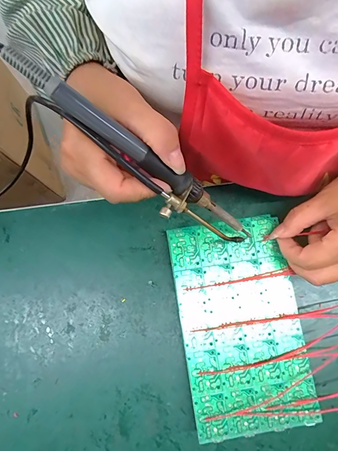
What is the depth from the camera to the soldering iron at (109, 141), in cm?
21.6
